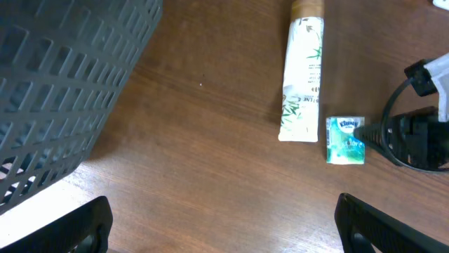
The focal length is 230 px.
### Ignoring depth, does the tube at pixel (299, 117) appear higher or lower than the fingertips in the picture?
higher

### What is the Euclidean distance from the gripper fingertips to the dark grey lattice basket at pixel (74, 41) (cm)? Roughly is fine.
20 cm

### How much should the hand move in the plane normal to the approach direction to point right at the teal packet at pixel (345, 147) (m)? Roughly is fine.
0.19 m right, 0.12 m down

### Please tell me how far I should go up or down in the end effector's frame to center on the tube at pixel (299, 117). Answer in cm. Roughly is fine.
6 cm down

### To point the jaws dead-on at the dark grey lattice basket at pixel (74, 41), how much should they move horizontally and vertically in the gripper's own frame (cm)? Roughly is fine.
13 cm left, 5 cm up

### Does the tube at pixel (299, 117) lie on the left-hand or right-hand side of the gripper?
right

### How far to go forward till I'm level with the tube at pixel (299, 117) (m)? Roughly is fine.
0.24 m

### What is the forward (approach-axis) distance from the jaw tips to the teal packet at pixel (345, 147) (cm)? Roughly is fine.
24 cm

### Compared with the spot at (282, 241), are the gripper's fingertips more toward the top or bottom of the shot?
top

